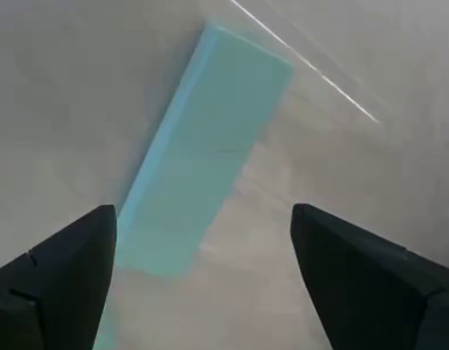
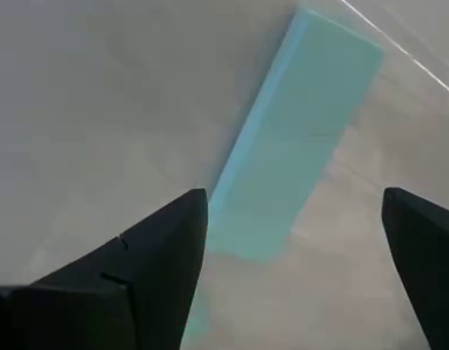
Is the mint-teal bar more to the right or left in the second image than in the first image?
Right.

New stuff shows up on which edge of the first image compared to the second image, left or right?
Right.

